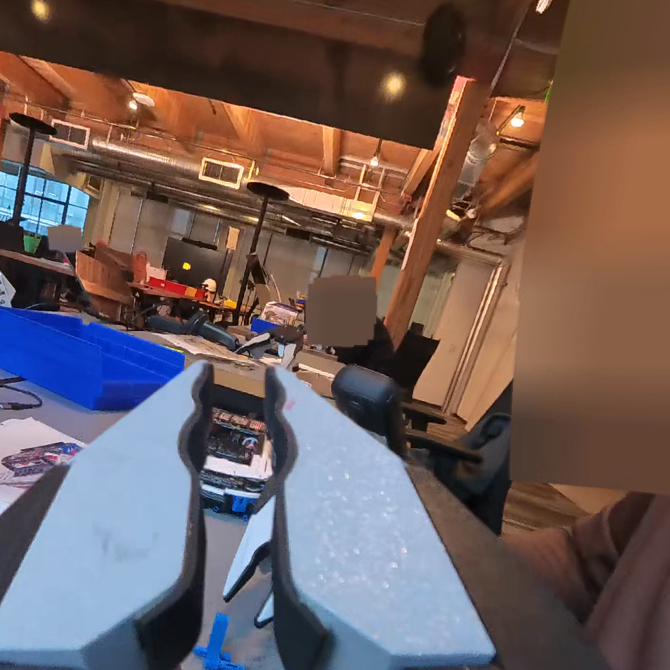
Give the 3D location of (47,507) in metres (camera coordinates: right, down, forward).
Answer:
(-0.049, 0.029, 0.074)

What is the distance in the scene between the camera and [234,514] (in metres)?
0.503

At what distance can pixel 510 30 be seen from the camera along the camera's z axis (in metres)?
4.179

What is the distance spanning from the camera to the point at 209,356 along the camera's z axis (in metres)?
1.051

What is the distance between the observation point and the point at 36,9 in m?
4.464

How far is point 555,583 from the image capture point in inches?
17.92

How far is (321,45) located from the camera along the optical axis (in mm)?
4500

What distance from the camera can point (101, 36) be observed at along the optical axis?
14.754ft

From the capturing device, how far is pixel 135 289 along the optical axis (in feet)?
14.260

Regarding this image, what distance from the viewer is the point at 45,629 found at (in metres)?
0.054

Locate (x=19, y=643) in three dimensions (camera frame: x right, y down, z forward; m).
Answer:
(-0.040, 0.039, 0.052)
